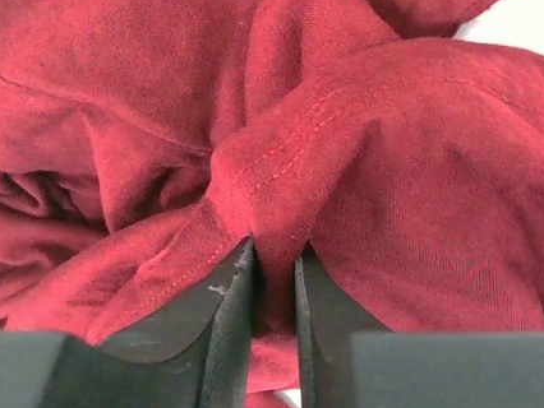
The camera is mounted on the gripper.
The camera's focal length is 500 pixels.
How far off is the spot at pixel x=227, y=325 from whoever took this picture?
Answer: 3.5 inches
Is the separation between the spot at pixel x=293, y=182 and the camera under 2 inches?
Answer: no
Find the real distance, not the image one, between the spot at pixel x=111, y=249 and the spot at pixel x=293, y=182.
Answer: 3.2 inches
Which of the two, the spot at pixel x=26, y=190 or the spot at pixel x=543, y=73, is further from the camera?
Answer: the spot at pixel x=26, y=190
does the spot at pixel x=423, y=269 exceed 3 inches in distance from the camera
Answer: yes
